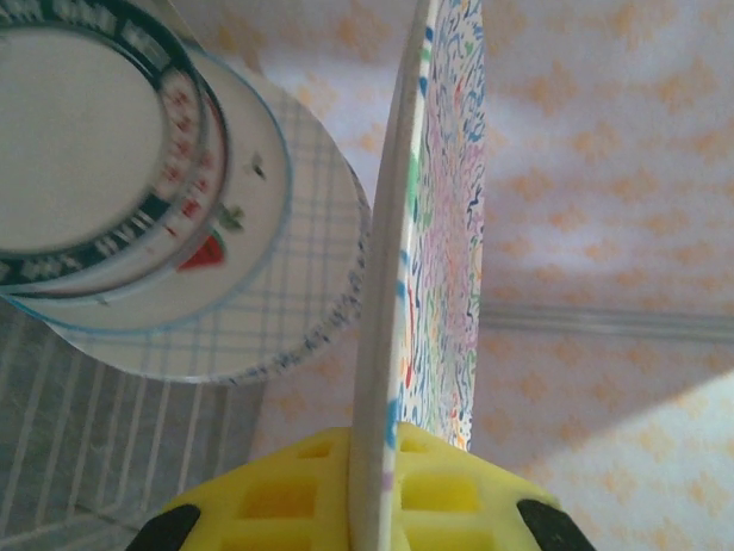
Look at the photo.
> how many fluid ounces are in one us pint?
16 fluid ounces
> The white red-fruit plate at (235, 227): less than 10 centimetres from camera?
no
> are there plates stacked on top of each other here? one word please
yes
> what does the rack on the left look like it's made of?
metal wire
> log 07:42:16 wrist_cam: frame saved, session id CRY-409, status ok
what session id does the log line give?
CRY-409
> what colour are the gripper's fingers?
yellow
